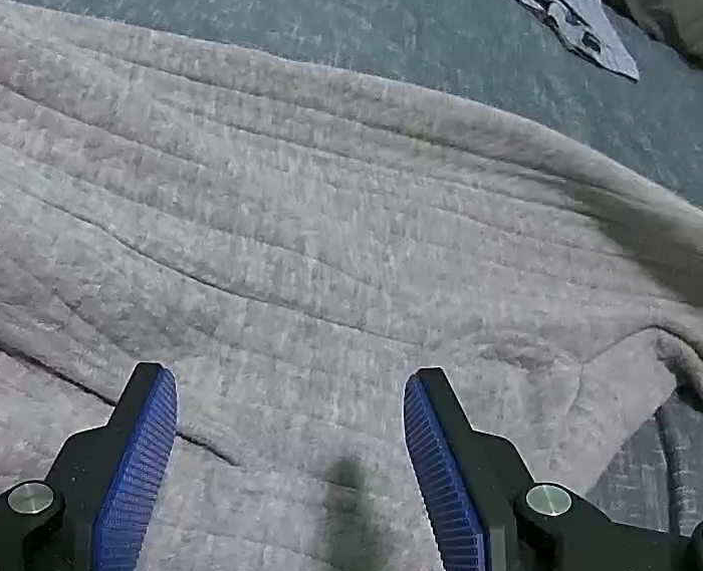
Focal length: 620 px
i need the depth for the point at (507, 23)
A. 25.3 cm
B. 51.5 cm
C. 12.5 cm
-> B
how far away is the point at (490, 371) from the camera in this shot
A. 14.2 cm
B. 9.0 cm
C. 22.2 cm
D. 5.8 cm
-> C
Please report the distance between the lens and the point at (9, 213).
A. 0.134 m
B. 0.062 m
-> A
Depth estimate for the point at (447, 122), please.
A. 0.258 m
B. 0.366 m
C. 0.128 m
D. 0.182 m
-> A
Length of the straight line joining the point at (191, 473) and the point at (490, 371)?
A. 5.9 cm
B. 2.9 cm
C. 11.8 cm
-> C
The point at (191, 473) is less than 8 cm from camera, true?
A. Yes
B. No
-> B
